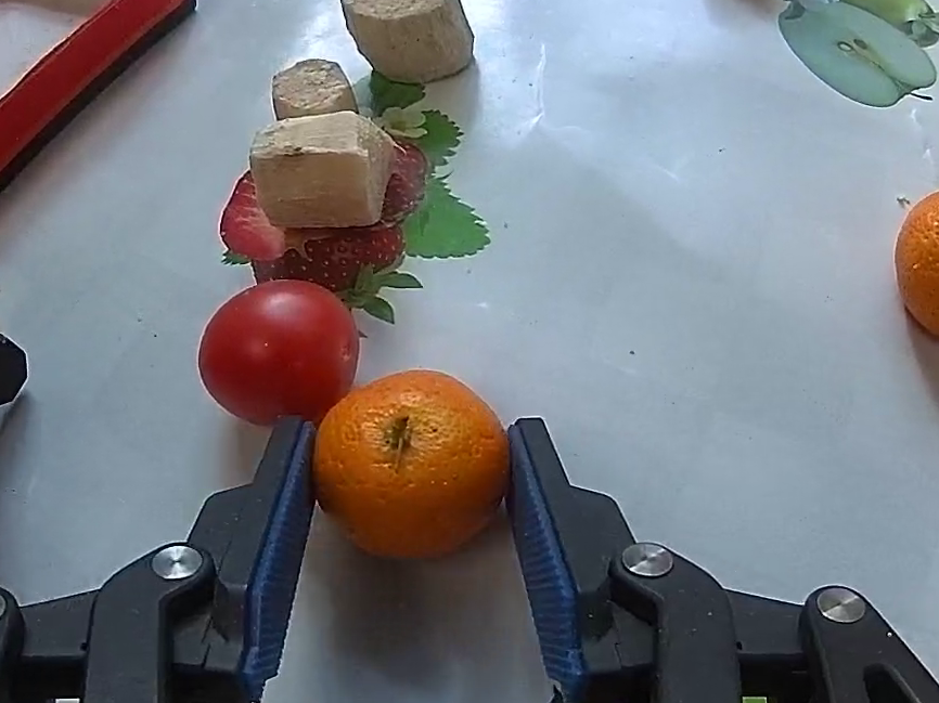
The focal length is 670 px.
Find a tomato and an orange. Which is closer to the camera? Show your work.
Tomato: pixel (278, 350), depth ~ 12.8 cm
Orange: pixel (411, 461), depth ~ 10.4 cm
Comparison: 10.4 < 12.8
Closer: orange
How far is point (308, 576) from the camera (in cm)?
12.4
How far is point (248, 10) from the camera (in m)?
0.25
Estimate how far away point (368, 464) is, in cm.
10.5
